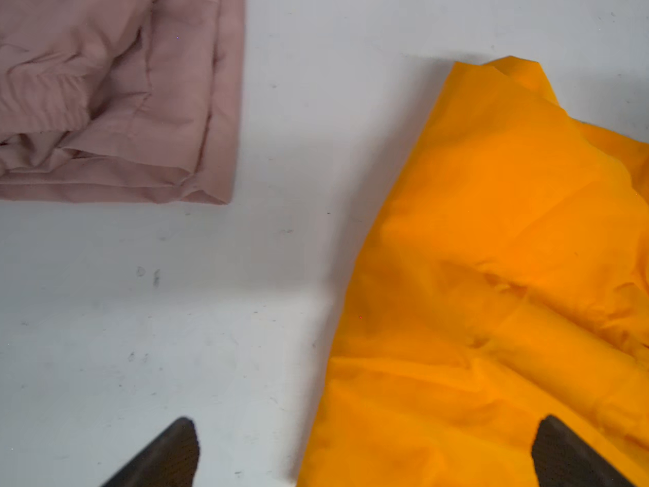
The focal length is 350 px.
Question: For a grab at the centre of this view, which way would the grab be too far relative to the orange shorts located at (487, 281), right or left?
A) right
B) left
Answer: B

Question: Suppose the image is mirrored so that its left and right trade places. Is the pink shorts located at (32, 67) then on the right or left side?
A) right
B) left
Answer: A

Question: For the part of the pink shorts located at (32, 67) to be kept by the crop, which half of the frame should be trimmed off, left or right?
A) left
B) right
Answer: B

